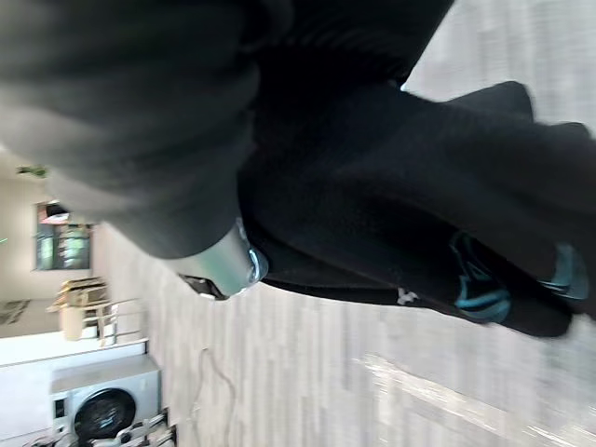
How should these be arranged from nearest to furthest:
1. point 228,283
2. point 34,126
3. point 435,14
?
point 34,126 → point 435,14 → point 228,283

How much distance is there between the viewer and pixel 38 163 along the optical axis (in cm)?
5.8

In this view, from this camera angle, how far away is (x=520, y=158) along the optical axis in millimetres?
97

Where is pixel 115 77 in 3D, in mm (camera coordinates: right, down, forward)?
(-29, -26, 47)

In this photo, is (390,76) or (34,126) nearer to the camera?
(34,126)

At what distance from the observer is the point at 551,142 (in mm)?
96

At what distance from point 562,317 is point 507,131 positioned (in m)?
0.096

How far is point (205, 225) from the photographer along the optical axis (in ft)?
0.263

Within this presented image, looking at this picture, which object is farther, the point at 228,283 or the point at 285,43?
the point at 228,283

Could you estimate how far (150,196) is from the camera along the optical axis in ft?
0.218

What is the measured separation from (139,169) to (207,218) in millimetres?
22

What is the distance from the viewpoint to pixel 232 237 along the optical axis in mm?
93

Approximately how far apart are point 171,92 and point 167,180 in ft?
0.062

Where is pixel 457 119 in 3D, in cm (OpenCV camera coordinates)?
(5.6, -3.9, 9.5)

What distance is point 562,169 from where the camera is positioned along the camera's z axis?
97mm

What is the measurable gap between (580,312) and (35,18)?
0.203m

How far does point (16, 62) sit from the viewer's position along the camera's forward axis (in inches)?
1.68
